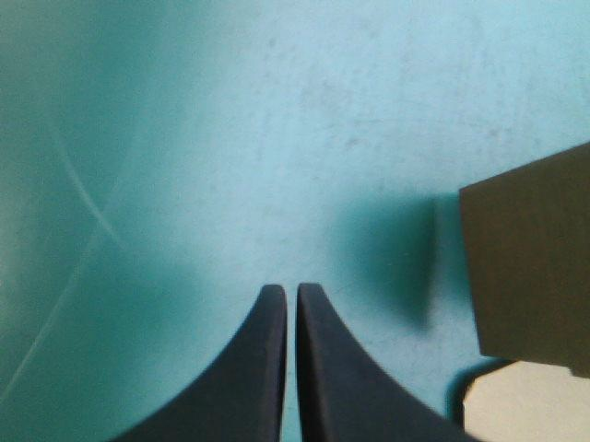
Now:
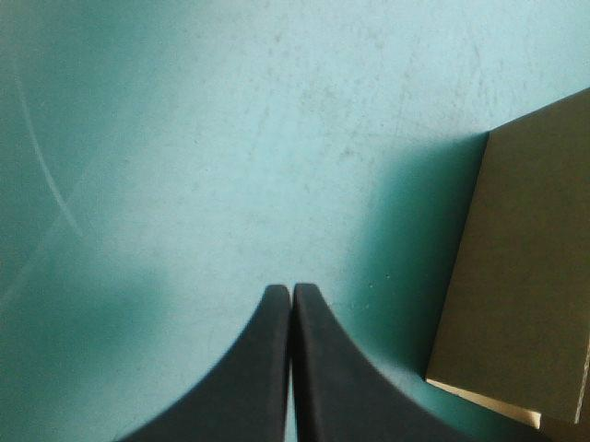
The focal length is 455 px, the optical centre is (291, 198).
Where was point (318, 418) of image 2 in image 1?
on the gripper
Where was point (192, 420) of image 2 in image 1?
on the gripper
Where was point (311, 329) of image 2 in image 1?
on the gripper
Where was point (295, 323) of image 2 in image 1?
on the gripper
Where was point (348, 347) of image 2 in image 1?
on the gripper
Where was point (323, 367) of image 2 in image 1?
on the gripper
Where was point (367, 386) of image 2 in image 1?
on the gripper
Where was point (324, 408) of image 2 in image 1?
on the gripper
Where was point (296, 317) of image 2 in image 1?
on the gripper
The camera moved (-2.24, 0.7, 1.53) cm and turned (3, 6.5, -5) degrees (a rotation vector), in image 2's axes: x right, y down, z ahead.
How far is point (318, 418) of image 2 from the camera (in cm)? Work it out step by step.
Match in image 1: it moves with the camera, so can't triangulate
Depth ≈ 6.3 cm
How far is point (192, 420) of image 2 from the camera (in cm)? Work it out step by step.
Match in image 1: it moves with the camera, so can't triangulate
Depth ≈ 6.2 cm
